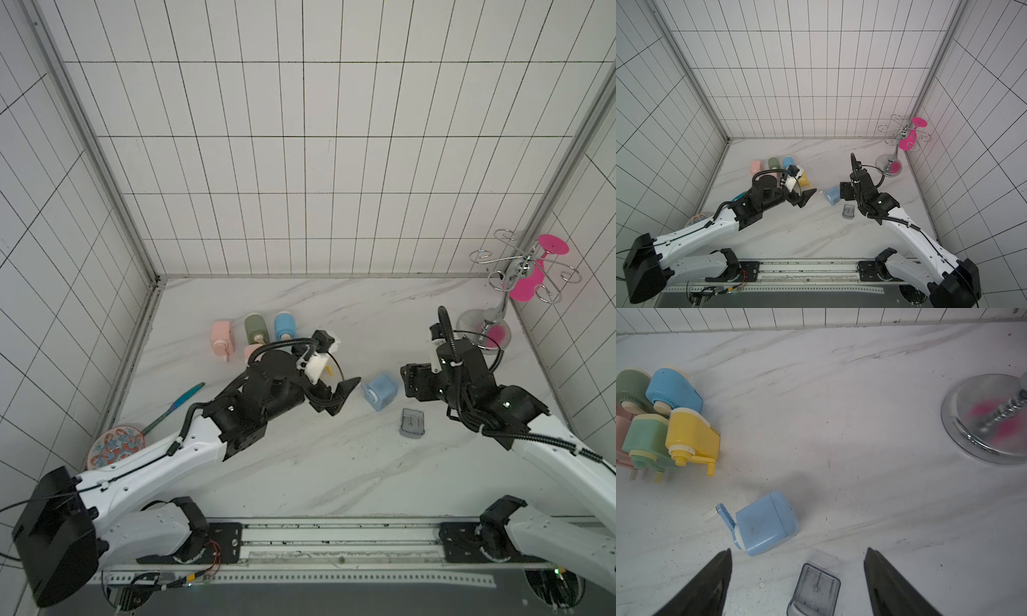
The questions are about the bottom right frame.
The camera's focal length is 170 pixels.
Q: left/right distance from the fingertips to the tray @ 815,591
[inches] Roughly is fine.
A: Right: 1 inch
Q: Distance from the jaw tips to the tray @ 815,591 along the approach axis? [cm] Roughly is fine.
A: 8 centimeters
